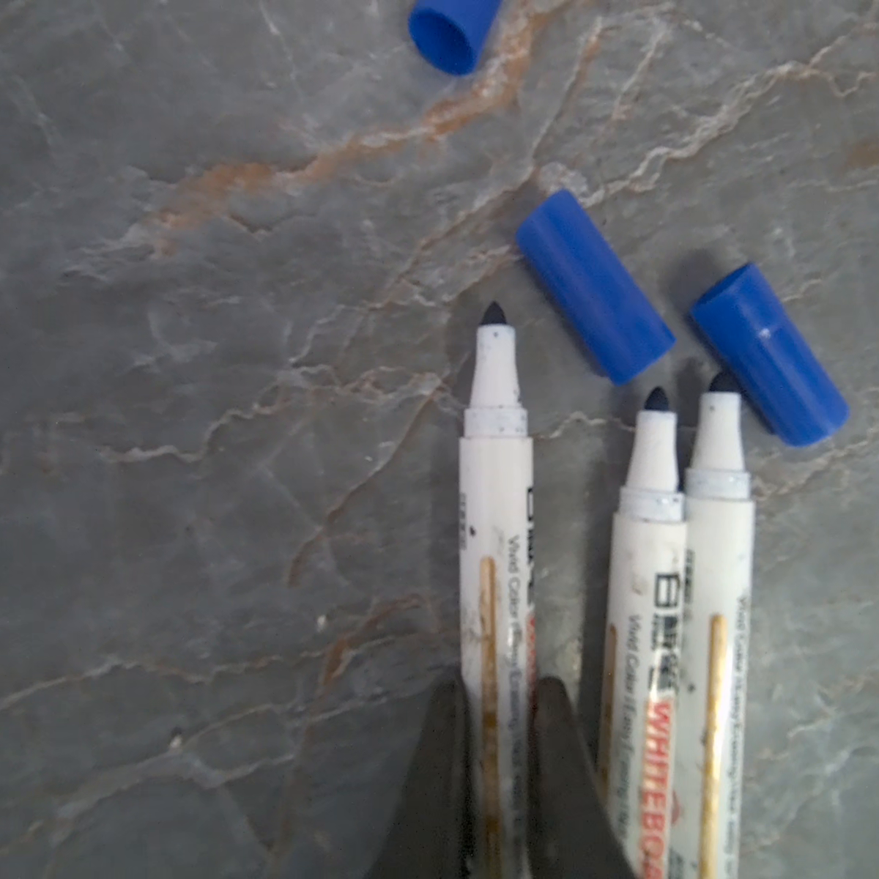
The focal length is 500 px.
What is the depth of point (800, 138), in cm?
10.7
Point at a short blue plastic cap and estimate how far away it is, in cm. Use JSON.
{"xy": [597, 294], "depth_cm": 9.1}
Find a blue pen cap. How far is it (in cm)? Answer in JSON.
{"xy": [450, 50], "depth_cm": 9.5}
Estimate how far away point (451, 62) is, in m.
0.096
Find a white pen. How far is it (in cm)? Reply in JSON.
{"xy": [650, 532], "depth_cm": 9.1}
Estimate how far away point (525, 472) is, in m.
0.089
